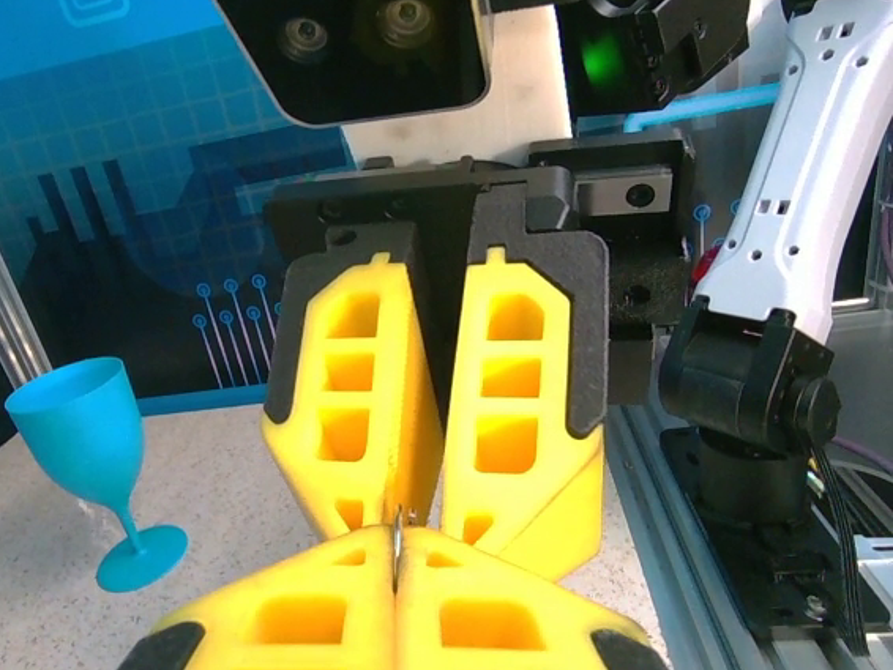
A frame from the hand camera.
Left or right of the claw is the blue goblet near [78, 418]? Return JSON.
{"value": "left"}
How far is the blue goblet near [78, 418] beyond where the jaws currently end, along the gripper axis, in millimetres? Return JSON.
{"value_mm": 272}
